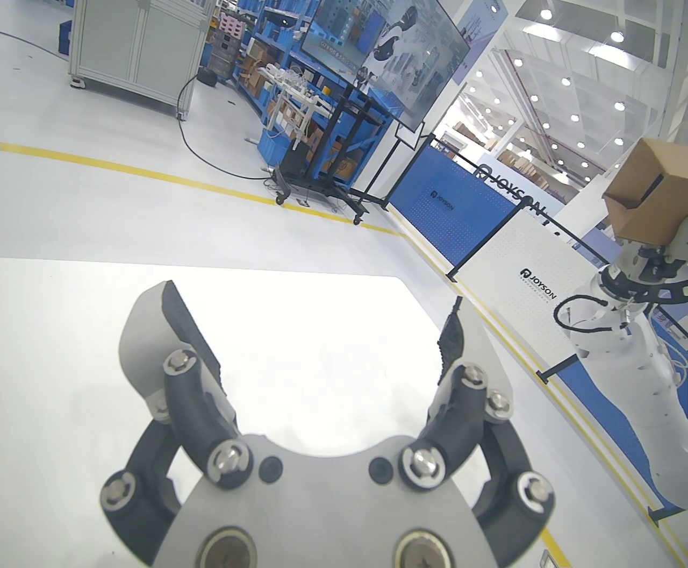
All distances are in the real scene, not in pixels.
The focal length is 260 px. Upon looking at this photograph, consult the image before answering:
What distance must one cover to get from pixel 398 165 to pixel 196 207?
2.937 m

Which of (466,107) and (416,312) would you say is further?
(466,107)

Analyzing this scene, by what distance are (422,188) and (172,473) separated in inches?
154.23

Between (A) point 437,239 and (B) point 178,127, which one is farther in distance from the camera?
(A) point 437,239

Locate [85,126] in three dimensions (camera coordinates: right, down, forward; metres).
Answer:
(-1.666, -1.108, 1.607)

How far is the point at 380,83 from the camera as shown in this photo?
78.63 inches

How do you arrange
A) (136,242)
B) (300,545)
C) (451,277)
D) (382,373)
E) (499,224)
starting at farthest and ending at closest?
(451,277)
(499,224)
(136,242)
(382,373)
(300,545)

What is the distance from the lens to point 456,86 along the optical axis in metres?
2.916

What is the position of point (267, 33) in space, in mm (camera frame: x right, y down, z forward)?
(-1017, -4267, 4028)

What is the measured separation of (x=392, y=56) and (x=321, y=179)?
1.175 meters

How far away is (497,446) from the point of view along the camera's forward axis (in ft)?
0.238

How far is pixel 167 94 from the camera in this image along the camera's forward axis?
2380 millimetres

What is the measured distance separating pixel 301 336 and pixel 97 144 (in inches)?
80.64

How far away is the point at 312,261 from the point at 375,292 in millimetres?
1150

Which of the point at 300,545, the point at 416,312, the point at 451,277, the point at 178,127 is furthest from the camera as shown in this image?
the point at 451,277

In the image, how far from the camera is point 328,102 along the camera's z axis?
2.548 metres

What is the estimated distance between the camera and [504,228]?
9.090 feet

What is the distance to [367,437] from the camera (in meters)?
0.424

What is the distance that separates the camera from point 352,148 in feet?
9.541

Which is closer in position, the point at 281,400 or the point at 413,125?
the point at 281,400

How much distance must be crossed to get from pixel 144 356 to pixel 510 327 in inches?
138.40

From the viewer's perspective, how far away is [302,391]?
1.377ft

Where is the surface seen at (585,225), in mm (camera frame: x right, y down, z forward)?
(4463, -1108, 4188)
